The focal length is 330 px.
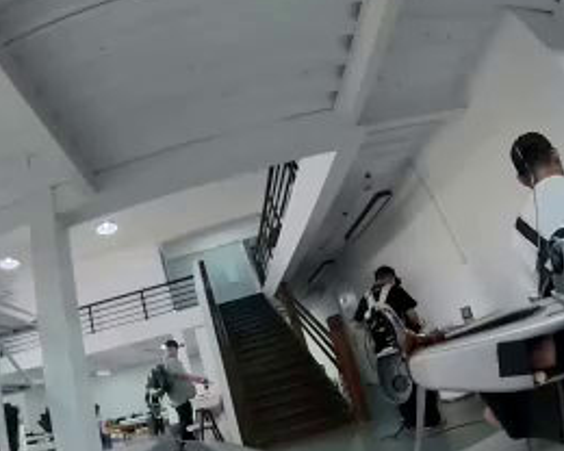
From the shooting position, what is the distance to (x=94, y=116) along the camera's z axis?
179.6cm

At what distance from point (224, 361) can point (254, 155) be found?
2.46 meters

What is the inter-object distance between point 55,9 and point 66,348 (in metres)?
1.89

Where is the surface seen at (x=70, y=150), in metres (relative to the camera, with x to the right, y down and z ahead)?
(-1.294, -0.527, 1.786)

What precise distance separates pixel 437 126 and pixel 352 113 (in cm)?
139.2

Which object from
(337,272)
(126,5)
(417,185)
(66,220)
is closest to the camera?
(126,5)

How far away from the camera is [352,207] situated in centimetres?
451.6

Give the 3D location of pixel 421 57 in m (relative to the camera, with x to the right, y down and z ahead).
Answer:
(1.120, -1.298, 2.525)

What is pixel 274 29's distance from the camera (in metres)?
1.87

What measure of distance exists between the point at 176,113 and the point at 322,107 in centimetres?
115.4

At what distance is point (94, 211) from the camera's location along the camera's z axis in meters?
2.19

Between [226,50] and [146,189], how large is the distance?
108.1cm

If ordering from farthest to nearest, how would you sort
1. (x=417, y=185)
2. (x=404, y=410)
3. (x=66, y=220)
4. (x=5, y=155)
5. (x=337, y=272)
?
1. (x=337, y=272)
2. (x=417, y=185)
3. (x=404, y=410)
4. (x=66, y=220)
5. (x=5, y=155)

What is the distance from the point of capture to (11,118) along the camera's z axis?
4.884 feet

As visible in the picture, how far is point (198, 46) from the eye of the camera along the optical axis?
1754 mm

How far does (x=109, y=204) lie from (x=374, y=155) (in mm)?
2682

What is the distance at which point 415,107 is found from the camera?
112.68 inches

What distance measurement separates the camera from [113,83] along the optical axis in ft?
5.52

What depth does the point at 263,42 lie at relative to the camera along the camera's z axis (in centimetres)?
191.9

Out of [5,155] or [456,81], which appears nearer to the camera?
[5,155]

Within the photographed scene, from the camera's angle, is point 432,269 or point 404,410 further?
point 432,269

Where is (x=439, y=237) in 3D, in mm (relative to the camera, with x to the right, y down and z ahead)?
(1792, 98, 3793)

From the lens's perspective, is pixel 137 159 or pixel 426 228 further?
pixel 426 228
